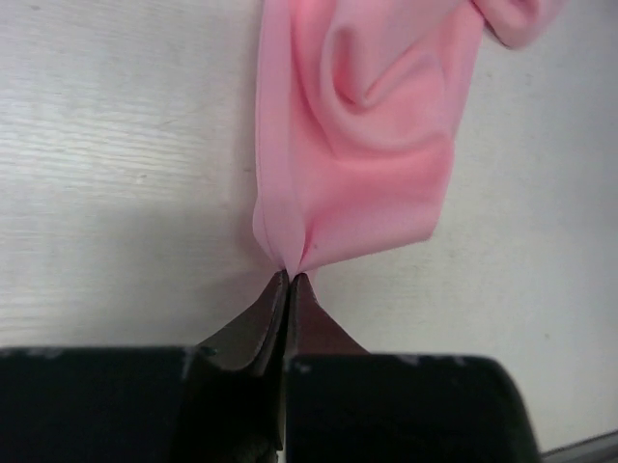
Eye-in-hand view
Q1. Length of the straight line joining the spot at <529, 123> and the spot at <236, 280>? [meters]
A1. About 0.222 meters apart.

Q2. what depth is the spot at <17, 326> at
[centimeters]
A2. About 14.5 centimeters.

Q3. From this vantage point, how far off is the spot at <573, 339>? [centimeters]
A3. About 29.5 centimeters from the camera.

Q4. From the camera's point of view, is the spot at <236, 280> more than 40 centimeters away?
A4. no

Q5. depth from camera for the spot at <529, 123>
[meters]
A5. That's 0.255 meters.

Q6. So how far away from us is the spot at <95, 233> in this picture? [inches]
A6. 6.1 inches.

